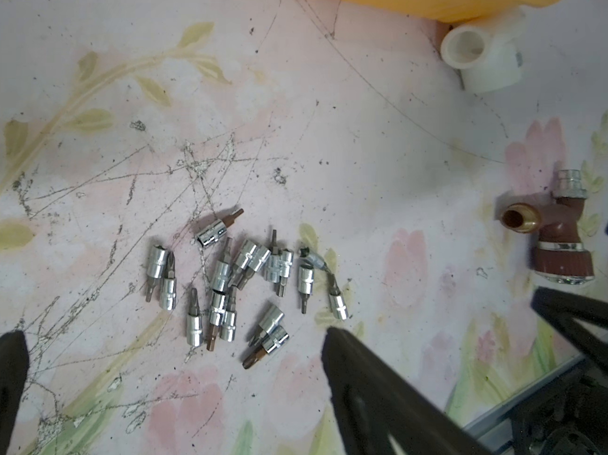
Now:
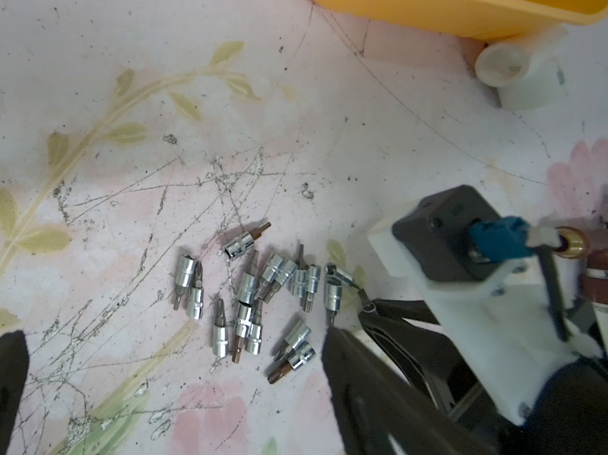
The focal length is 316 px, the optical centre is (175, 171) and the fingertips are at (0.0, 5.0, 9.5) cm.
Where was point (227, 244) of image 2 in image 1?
[200, 232]
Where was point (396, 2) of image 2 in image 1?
out of view
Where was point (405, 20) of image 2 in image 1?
[374, 1]
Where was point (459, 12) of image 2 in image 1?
out of view
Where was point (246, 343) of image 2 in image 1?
[220, 331]
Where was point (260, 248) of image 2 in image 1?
[233, 235]
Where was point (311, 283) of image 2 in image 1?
[284, 268]
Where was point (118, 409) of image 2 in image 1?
[91, 406]
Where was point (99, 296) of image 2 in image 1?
[66, 292]
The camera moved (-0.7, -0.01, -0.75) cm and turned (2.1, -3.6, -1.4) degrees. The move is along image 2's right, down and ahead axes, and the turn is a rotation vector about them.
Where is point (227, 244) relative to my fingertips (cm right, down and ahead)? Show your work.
Match in image 1: (200, 232)
Lens distortion: small
Corrected for the turn = (200, 232) rotated by (-2.1, 3.6, 1.4) degrees = (219, 245)
Parallax in x = 219 - 227 = -8 px, too small to triangulate
Depth by eye ≈ 21.3 cm
Right of the camera ≈ 3.6 cm
Down from the camera ≈ 4.6 cm
Offset = (right, down, depth) - fingertips = (3.6, 4.6, 21.3) - (0.0, 5.0, 9.5) = (3.6, -0.4, 11.8) cm
If I closed now, would that point be between the fingertips? no
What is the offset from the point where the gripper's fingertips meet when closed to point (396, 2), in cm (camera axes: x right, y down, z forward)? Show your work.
Match in image 1: out of view, so can't triangulate
Depth by eye ≈ 20.1 cm
Right of the camera ≈ 14.2 cm
Down from the camera ≈ -10.1 cm
Offset = (right, down, depth) - fingertips = (14.2, -10.1, 20.1) - (0.0, 5.0, 9.5) = (14.2, -15.1, 10.6) cm
If I closed now, would that point be between the fingertips? no
